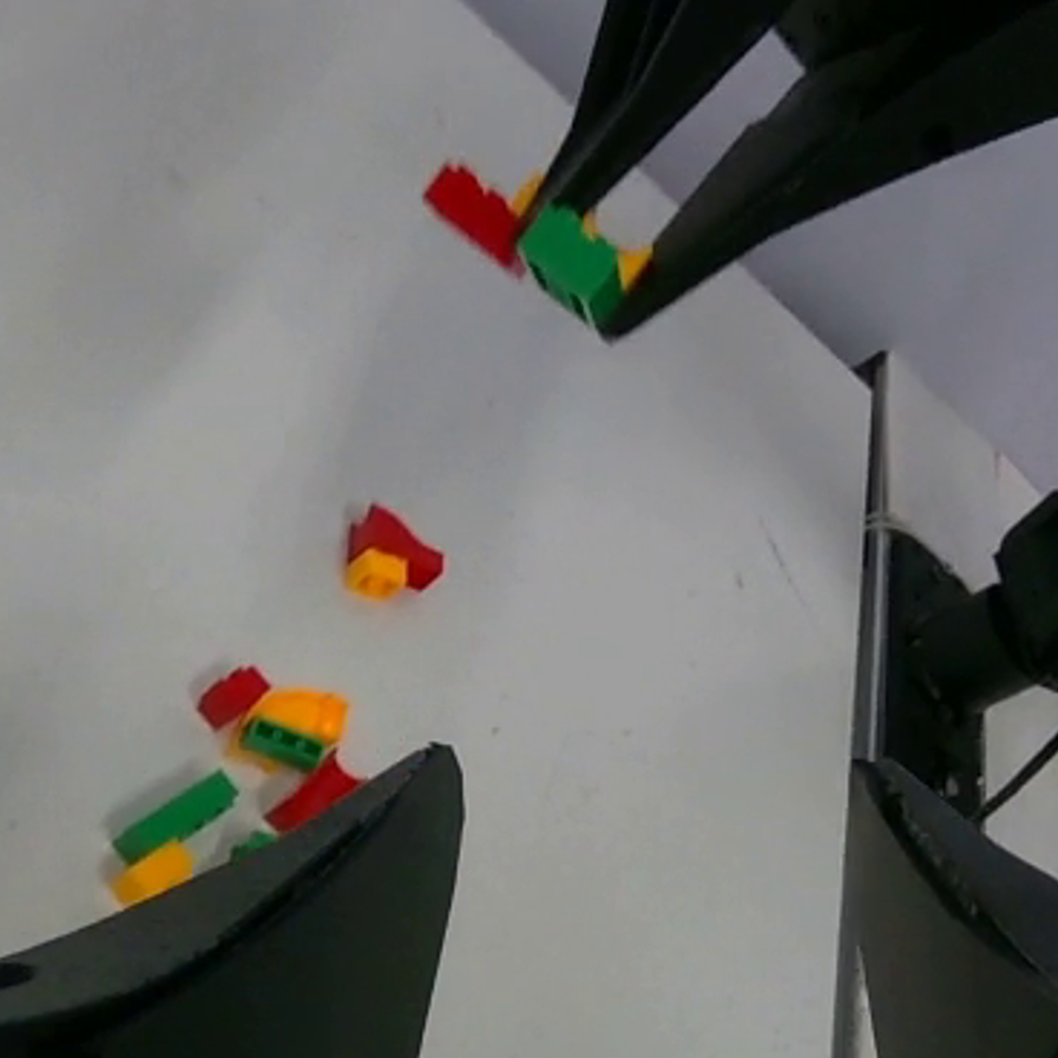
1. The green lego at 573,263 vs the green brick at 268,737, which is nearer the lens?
Of the green lego at 573,263 and the green brick at 268,737, nearest the camera position is the green lego.
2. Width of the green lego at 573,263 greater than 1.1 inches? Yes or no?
No
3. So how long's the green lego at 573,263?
A ruler laid along the green lego at 573,263 would read about 0.9 inches.
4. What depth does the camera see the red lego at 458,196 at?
The z-distance from the camera to the red lego at 458,196 is 9.2 inches.
